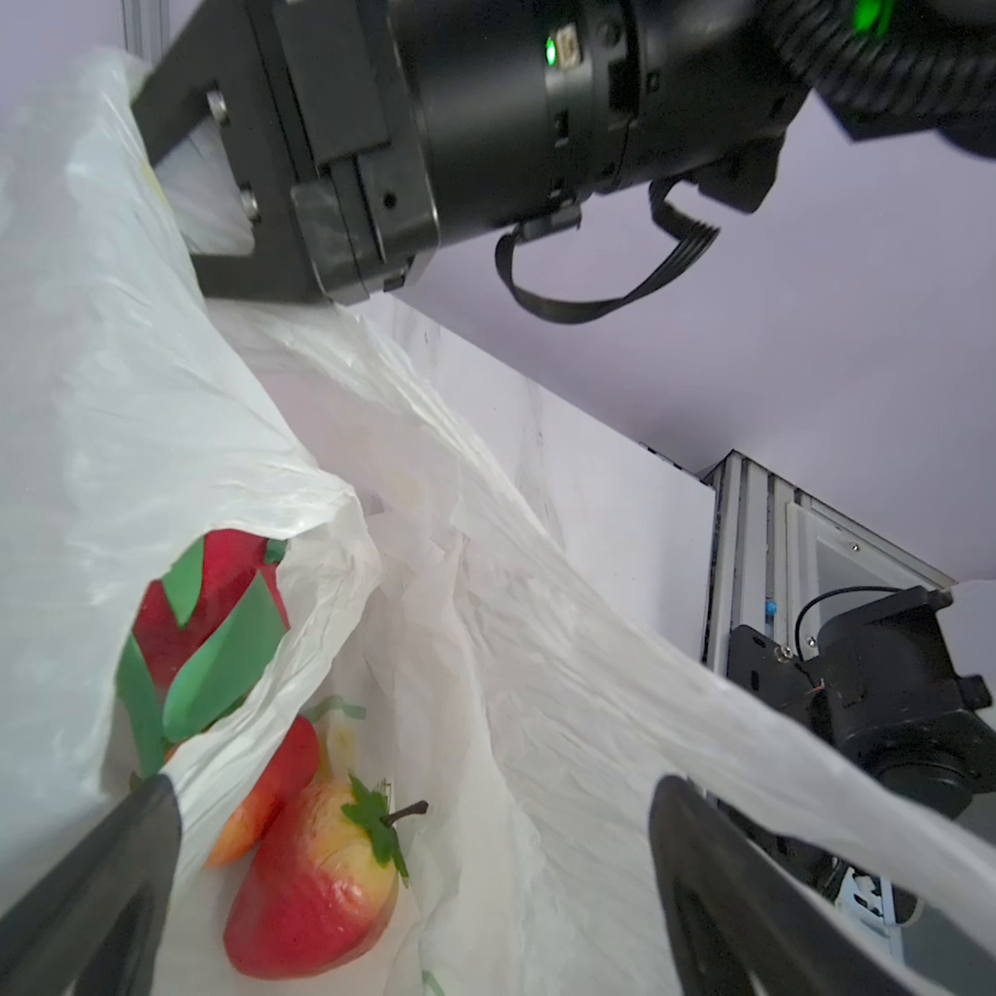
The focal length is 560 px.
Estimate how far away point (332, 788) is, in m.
0.239
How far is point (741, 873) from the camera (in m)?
0.071
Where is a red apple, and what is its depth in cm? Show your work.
Location: (319, 889)
Edges: (255, 858), (393, 911)
Span in pixels = √((393 - 255)² + (911 - 858)²) = 148 px
Real span ≈ 5.8 cm
Depth = focal length × real span / span in pixels = 560 × 5.8 / 148 = 21.9 cm
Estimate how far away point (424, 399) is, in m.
0.162
